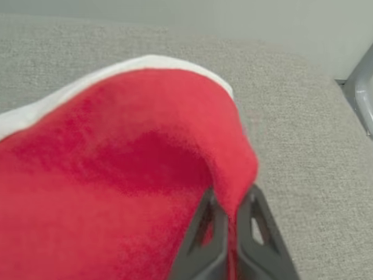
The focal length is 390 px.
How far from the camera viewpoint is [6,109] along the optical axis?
0.735 ft

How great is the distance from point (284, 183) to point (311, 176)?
0.025m

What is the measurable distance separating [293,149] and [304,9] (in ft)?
1.512

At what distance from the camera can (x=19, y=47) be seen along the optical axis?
10.32 inches

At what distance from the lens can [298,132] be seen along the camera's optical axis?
279 millimetres

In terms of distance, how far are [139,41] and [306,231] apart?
18.3 centimetres

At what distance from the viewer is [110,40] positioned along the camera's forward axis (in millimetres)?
292

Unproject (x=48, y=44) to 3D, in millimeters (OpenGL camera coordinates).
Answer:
(-92, 64, -271)

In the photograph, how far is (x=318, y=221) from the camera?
23.0 cm

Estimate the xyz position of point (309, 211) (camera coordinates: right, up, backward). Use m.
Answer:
(0.076, -0.044, -0.232)

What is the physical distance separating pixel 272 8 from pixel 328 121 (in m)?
0.388

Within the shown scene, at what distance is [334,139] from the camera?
0.955ft

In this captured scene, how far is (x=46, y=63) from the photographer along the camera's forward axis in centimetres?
25.7

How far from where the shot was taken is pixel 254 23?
654 mm

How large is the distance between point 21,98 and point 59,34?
0.070 m

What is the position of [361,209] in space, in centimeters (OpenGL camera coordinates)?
(11.8, -4.7, -25.1)

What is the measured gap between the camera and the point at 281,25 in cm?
66.5

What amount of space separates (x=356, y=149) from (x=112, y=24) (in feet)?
0.696
